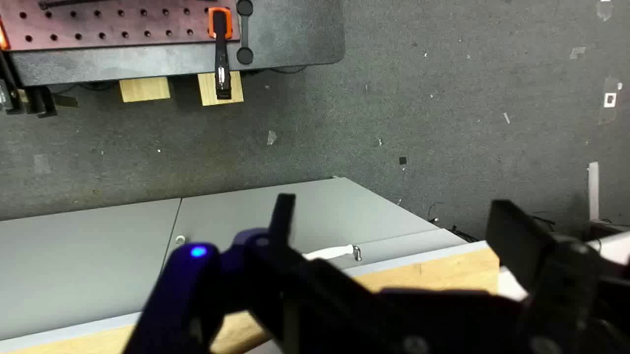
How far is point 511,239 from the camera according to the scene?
0.141 meters

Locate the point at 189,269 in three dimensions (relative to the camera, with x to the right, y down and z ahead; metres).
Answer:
(-0.037, 0.026, 0.105)

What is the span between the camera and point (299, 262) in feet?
0.346

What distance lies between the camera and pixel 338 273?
9.7 centimetres

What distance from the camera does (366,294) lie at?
0.287 feet

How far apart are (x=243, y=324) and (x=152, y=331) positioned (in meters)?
0.514

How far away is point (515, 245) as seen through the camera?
0.450 feet

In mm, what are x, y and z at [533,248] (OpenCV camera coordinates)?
(75, 24, 126)

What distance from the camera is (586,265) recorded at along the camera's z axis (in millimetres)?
106

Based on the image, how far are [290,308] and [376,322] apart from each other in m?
0.026

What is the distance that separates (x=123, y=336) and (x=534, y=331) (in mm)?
588

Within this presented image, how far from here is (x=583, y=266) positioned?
10.5 centimetres

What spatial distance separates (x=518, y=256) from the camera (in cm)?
13.5

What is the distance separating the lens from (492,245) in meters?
0.157

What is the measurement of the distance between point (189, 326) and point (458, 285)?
63.5 cm

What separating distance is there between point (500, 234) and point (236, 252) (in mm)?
106

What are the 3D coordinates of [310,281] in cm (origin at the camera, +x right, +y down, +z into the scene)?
(-0.2, 2.7, 9.3)
